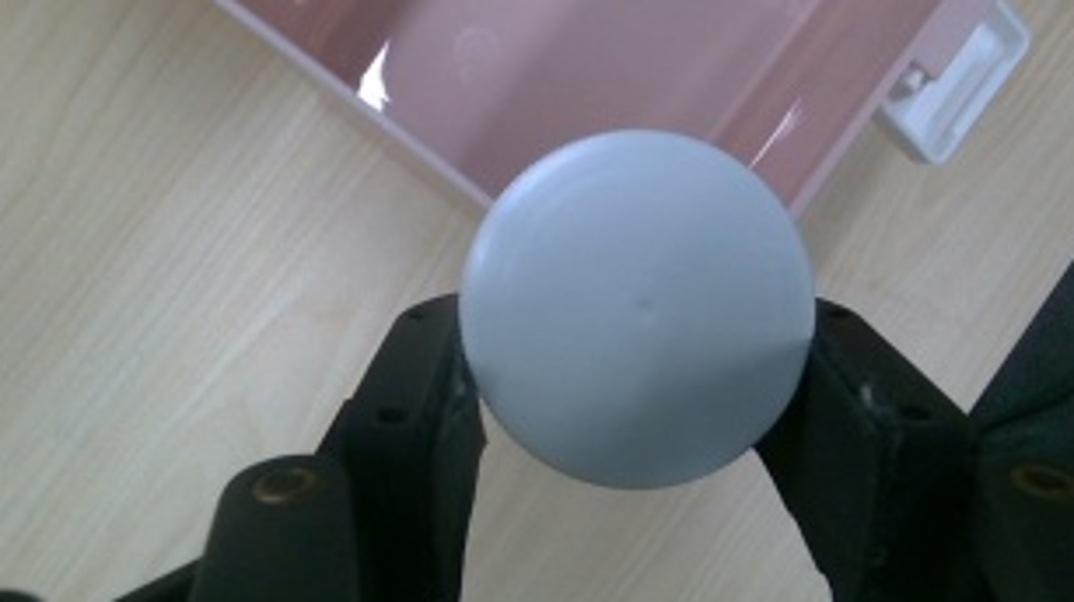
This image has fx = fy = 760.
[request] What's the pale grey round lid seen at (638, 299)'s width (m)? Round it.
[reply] 0.04 m
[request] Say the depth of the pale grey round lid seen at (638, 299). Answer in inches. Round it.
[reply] 3 in
